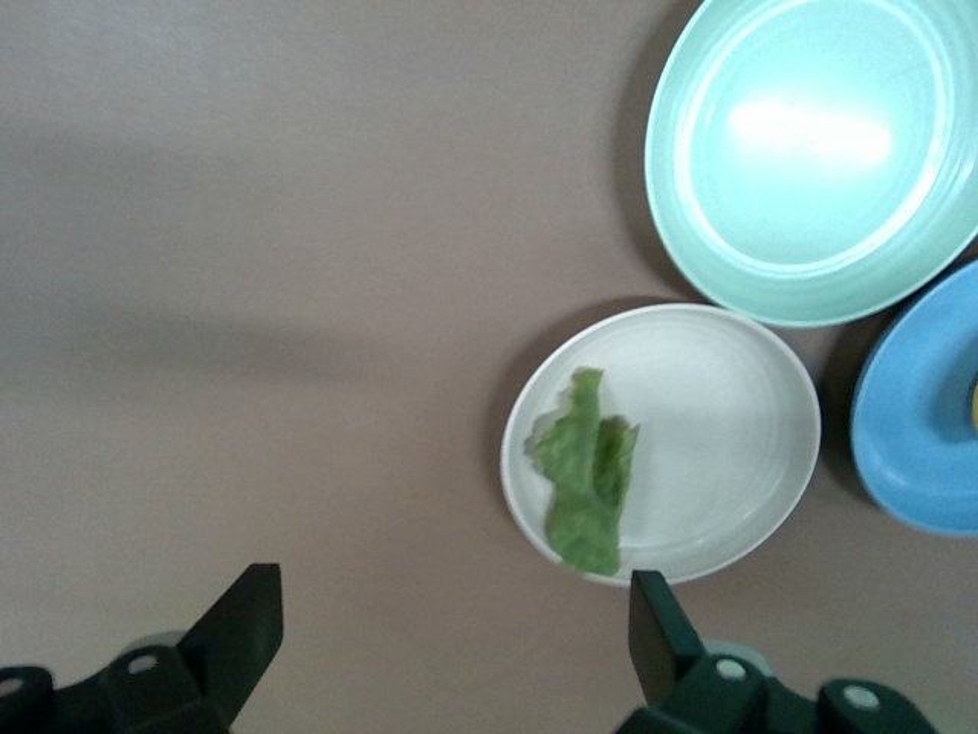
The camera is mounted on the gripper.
> Which direction and how far sideways to align the fingertips with the green wrinkled lettuce near column 586, row 451 in centimetres?
6.5 cm right
> am i left of the plate near column 718, row 393
Yes
> depth from camera for the plate near column 718, row 393
(Unit: centimetres)
About 37.5 cm
